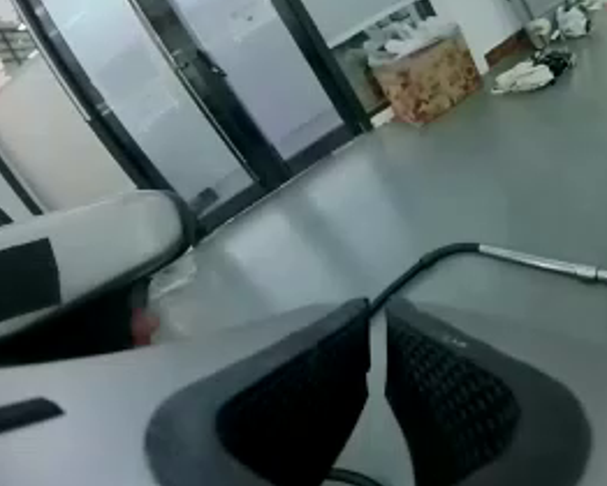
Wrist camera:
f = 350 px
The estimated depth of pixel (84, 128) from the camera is 2266 millimeters.
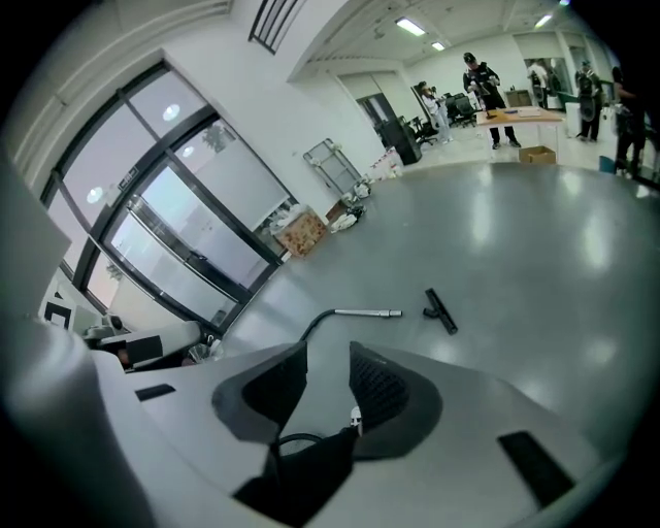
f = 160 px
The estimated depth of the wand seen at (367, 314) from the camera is 966 millimeters.
